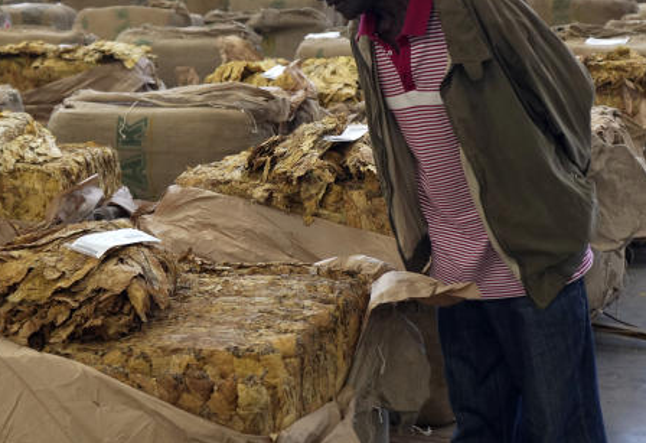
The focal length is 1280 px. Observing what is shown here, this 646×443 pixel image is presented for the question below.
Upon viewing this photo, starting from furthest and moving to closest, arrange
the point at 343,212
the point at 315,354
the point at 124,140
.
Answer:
the point at 124,140, the point at 343,212, the point at 315,354

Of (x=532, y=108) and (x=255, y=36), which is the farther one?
(x=255, y=36)

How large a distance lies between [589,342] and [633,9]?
22.3 feet

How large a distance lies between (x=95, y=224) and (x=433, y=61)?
83 centimetres

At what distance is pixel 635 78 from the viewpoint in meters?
5.40

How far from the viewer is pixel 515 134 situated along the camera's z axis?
2.40 m

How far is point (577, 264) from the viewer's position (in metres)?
2.52

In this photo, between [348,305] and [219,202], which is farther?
[219,202]

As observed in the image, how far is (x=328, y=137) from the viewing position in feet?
12.1

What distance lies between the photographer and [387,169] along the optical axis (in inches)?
104

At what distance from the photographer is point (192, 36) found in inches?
277

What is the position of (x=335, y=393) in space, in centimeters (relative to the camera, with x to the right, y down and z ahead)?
(2, 33, 245)

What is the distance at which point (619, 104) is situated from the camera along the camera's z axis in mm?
5319

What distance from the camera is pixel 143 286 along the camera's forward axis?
2.41 metres

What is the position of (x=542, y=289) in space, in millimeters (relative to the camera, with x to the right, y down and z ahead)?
(415, 128, 2450)

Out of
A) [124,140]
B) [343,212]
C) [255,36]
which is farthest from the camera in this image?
[255,36]

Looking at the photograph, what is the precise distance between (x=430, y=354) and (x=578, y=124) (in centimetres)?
117

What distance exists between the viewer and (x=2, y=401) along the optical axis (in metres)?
2.28

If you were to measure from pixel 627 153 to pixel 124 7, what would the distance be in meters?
5.12

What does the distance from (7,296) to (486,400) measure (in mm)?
1003

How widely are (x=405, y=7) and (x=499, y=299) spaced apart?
1.96ft

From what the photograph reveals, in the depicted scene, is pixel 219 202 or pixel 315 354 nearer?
pixel 315 354

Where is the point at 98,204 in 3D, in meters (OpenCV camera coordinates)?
(-0.69, -0.05, 3.89)
